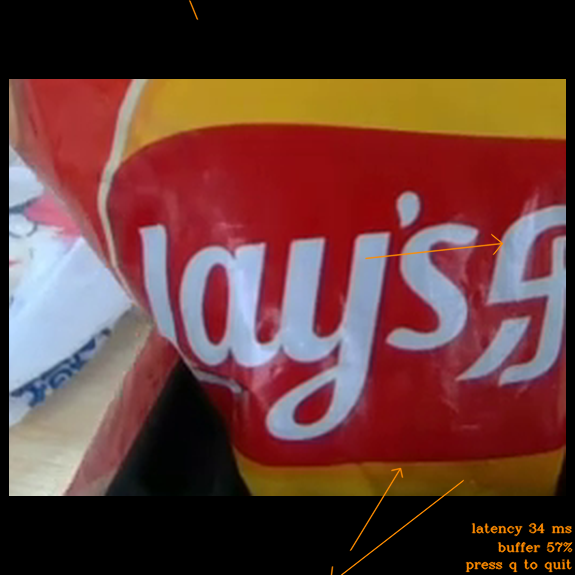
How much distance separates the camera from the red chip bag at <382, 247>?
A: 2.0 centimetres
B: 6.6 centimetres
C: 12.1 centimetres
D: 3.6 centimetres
B
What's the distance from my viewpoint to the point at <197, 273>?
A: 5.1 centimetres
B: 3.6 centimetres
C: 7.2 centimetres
C
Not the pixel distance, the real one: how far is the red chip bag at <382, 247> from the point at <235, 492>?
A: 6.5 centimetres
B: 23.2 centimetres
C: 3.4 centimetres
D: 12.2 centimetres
C
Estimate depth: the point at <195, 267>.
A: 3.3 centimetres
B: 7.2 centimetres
B
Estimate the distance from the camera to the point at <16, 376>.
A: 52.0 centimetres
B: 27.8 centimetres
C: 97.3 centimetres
B
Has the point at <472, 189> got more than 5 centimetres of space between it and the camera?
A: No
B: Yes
B
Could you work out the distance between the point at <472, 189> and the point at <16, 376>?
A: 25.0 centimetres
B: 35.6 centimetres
A
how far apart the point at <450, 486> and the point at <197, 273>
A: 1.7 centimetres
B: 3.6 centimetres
B
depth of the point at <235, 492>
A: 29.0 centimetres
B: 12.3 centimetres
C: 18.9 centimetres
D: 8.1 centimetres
D
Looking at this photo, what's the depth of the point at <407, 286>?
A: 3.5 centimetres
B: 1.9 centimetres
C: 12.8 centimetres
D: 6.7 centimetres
D
